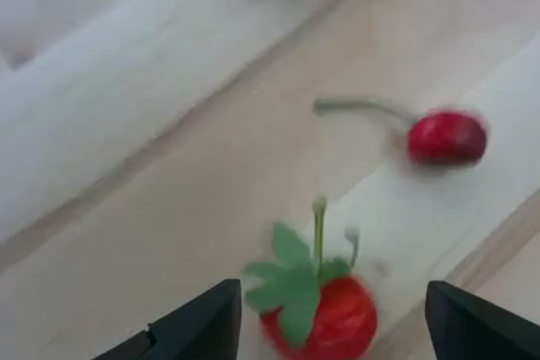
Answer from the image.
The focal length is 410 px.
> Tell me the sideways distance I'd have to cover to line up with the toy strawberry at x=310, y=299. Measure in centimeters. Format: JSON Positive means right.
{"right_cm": -0.7}
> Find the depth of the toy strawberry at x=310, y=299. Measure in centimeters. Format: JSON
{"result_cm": 10.5}
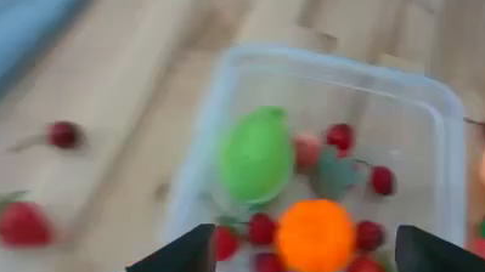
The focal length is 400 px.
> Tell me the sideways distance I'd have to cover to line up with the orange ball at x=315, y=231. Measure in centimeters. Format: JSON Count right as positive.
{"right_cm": 1.7}
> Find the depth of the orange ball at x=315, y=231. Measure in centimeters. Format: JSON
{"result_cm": 25.3}
